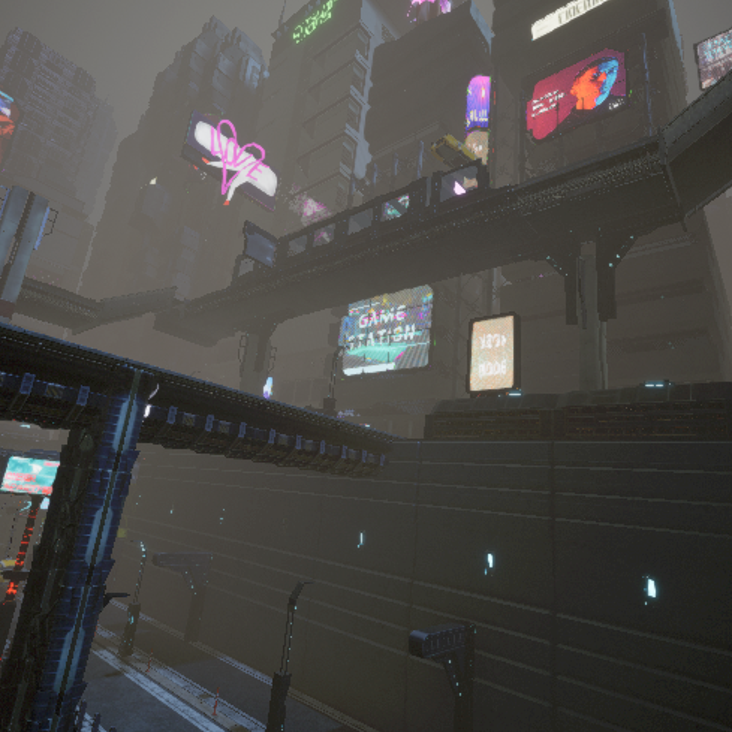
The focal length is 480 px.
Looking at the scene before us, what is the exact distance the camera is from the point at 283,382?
54.2 m

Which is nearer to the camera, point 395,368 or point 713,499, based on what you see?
point 713,499

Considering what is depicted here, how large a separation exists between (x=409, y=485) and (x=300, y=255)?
1895cm

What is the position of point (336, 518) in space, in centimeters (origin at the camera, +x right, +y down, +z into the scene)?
(-156, 780, 2454)

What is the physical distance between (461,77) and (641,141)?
92.5 ft

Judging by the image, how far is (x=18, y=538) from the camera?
52.9 m

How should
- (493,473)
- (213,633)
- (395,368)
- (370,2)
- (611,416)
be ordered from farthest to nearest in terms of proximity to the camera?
(370,2), (395,368), (213,633), (493,473), (611,416)

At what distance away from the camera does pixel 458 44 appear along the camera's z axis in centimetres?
4423

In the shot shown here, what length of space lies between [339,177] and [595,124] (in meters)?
34.5

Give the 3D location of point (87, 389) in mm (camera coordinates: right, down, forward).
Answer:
(-7642, 650, 13014)

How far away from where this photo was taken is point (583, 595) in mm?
16624

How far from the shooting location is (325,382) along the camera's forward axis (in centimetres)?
5014

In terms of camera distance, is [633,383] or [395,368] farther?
[395,368]

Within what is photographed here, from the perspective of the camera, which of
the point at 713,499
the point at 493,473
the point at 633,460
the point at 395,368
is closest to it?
the point at 713,499

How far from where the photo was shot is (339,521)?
2435cm

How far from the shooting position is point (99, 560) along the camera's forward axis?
42.4 feet

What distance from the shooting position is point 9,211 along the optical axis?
31.9 metres

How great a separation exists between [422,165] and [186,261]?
151ft

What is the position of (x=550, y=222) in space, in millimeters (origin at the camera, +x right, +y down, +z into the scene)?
(9121, -7151, 23901)

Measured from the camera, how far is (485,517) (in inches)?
761

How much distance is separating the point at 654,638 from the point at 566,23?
41.1 metres

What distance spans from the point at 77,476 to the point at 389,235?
20005 mm
